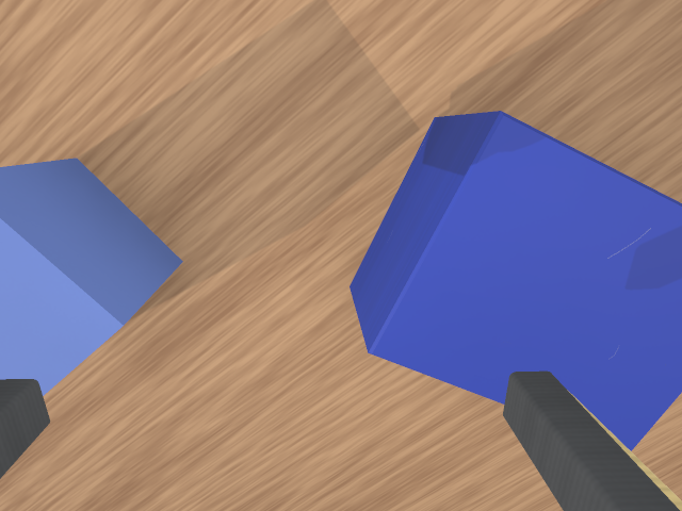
| sensor-to-box at pixel (550,274) distance | 10cm |
| measured distance the cube at pixel (11,276) to the box at pixel (550,274) | 13cm |
| sensor-to-cube at pixel (11,276) distance | 9cm |
| 3D dist point (467,245) to point (447,412) | 10cm |
| real distance point (103,364) to point (347,187) | 12cm |
| farther one between point (158,313) and point (384,497) | point (384,497) |
| depth gap point (103,364) vs point (100,49) | 3cm |
| point (467,245) z-depth | 10cm |
